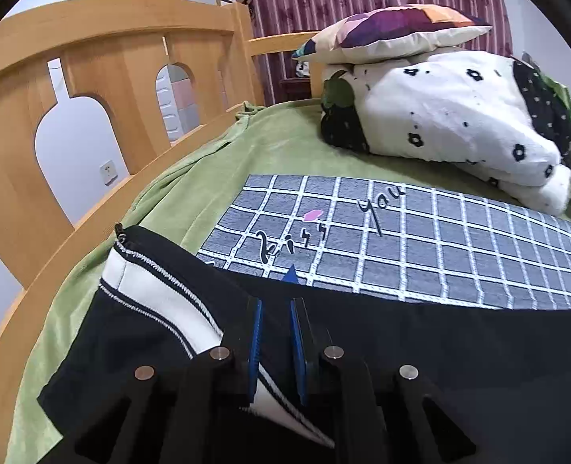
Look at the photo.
How much more remote from the camera is the spot at pixel column 369, row 158 than the spot at pixel column 76, row 274 in inches? Round it. Tell me briefly.
The spot at pixel column 369, row 158 is farther by 7in.
How much more remote from the camera is the spot at pixel column 354, row 152 than the spot at pixel column 421, row 286 in inches? Round it. Tell me briefly.
The spot at pixel column 354, row 152 is farther by 9in.
How much more remote from the camera is the spot at pixel column 151, row 142 than the spot at pixel column 318, row 311 in inches? Round it. Tell me briefly.
The spot at pixel column 151, row 142 is farther by 7in.
What's the camera's distance to the spot at pixel column 248, row 133 in inches? Round it. Tell me briefly.
The depth is 21in.
How far do you reckon the spot at pixel column 369, row 158 is from the spot at pixel column 248, row 133 in inches? Round it. Tell me briefly.
Around 12in.
